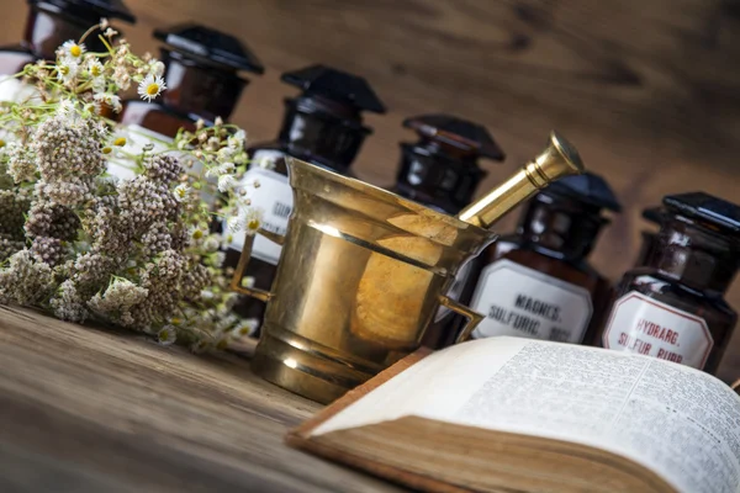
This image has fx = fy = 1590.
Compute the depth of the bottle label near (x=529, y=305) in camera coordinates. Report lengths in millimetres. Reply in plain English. The bottle label near (x=529, y=305) lies at roughly 881 millimetres from the camera.
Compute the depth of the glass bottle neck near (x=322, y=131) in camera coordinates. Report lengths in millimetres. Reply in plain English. The glass bottle neck near (x=322, y=131) lies at roughly 901 millimetres from the camera.
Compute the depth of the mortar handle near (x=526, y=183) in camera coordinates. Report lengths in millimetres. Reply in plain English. The mortar handle near (x=526, y=183) lies at roughly 777 millimetres from the camera.
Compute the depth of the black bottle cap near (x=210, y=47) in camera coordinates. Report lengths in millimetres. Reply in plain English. The black bottle cap near (x=210, y=47) lies at roughly 878 millimetres from the camera.
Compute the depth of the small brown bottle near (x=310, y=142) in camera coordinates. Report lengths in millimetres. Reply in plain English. The small brown bottle near (x=310, y=142) lies at roughly 901 millimetres from the camera.
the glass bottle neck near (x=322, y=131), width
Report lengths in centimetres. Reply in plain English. Measured across, the glass bottle neck near (x=322, y=131) comes to 5 centimetres.
